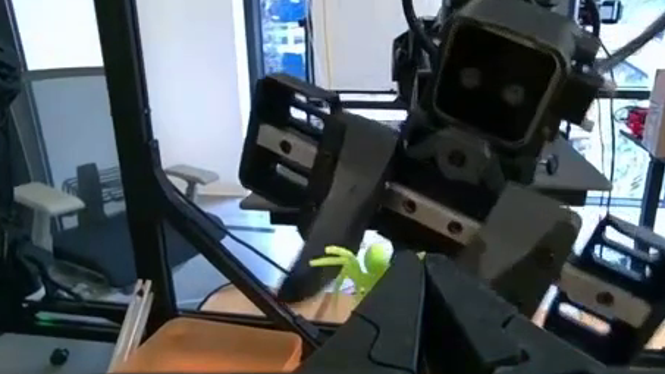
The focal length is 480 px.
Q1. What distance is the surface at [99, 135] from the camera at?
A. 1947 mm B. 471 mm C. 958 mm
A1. A

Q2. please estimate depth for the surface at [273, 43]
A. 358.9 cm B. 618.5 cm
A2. A

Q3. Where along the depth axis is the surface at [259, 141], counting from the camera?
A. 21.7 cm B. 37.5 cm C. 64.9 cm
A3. A

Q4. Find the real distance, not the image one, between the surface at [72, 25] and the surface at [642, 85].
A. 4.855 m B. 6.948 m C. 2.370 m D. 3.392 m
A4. D

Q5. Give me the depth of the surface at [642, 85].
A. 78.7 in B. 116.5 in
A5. B

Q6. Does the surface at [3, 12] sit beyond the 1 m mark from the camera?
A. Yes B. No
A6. A

